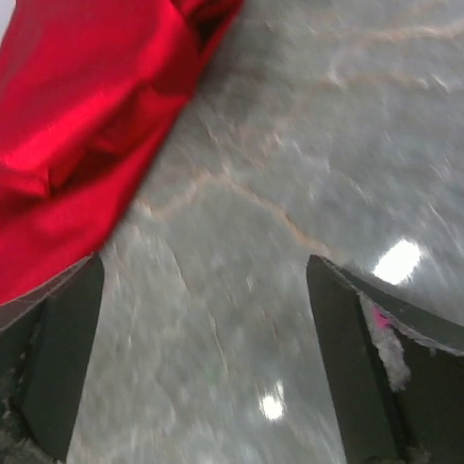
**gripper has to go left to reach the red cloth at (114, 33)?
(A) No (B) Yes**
B

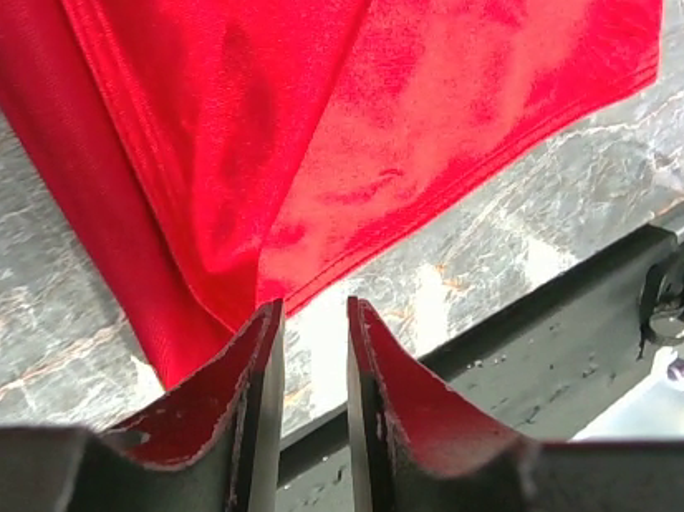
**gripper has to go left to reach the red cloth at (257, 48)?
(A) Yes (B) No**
A

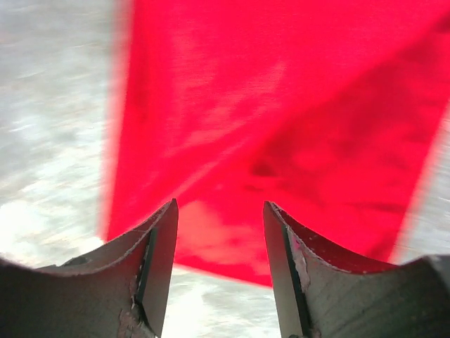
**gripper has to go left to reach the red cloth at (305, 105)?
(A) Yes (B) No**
B

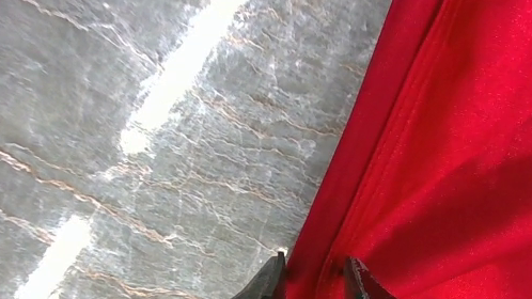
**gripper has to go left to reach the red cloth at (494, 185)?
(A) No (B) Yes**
A

